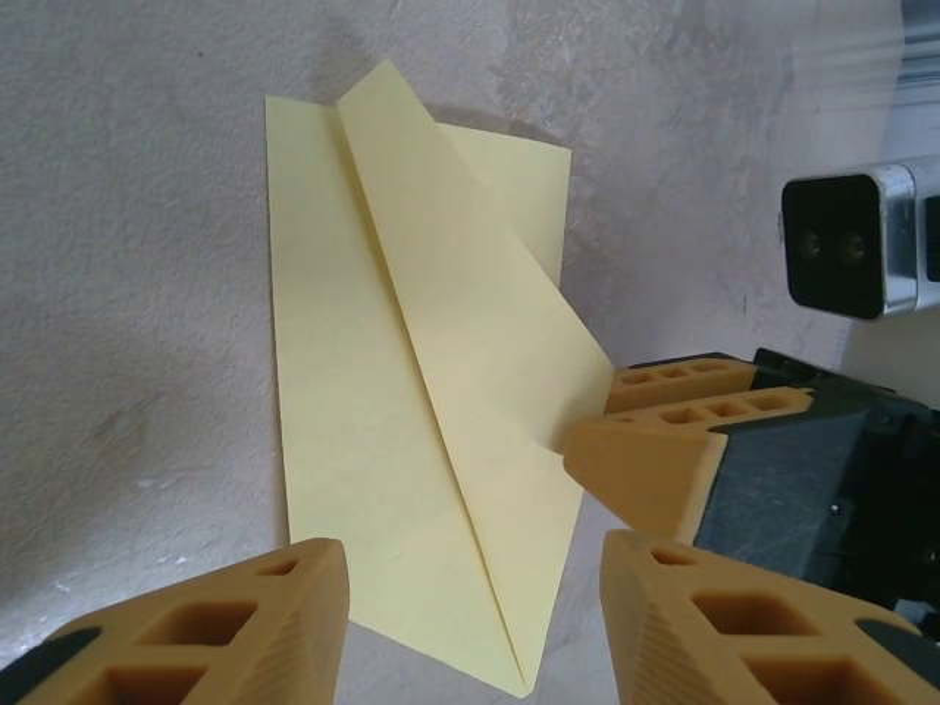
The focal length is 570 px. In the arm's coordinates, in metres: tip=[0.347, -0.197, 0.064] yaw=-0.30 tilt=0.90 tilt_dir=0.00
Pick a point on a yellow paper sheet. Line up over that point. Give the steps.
Yellow paper sheet: pixel (367, 461)
Where the gripper would land: (301, 476)
Error right in the image ≈ 0.019 m
Error up in the image ≈ -0.003 m
Image right, in the arm's axes = (cos(yaw), sin(yaw)) = (cos(-0.30), sin(-0.30)) = (0.955, -0.296)
Image up, in the arm's axes = (-sin(yaw), cos(yaw)) = (0.296, 0.955)
Move = error right × image right + error up × image up = 0.019 × (0.955, -0.296) + (-0.003) × (0.296, 0.955) = (0.017, -0.008) m
Goal = tip + move = (0.347, -0.197) + (0.017, -0.008) = (0.364, -0.205) m
Distance to move = √(0.017² + (-0.008)²) = 0.019 m
Already lined up (within 0.02 m)? 0.019 < 0.02, so yes
